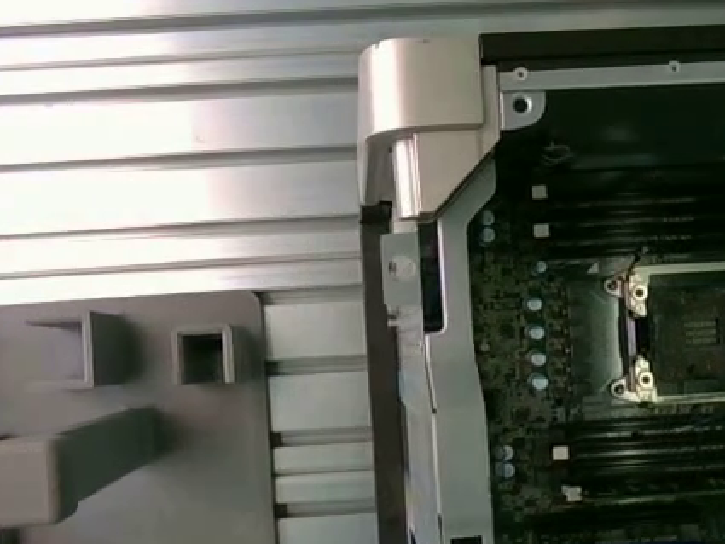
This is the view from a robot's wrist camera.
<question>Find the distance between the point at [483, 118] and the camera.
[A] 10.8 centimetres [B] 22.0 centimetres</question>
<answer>B</answer>
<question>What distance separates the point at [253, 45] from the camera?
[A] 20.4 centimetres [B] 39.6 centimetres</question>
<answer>B</answer>
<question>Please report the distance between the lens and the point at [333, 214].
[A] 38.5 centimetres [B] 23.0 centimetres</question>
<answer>A</answer>
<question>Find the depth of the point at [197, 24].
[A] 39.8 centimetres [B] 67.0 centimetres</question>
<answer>A</answer>
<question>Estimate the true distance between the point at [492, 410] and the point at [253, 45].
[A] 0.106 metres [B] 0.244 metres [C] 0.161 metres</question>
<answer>B</answer>
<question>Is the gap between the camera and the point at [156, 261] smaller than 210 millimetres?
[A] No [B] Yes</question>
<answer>A</answer>
